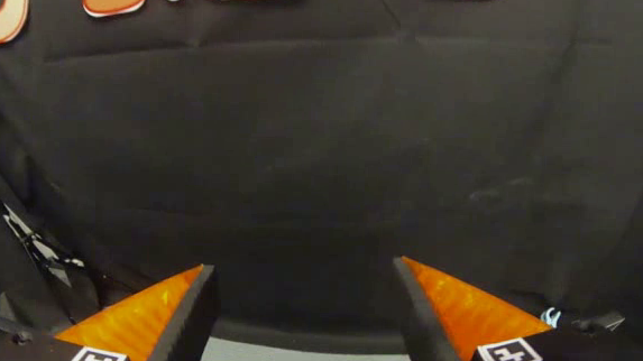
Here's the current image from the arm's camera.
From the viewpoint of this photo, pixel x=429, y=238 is 0.74 m away.
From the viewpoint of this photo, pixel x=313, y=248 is 0.76 m away.
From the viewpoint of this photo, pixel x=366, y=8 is 0.46 m away.
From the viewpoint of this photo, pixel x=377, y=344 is 1.04 m away.
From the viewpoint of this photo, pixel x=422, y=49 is 0.50 m away.
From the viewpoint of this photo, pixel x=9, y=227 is 0.74 m away.
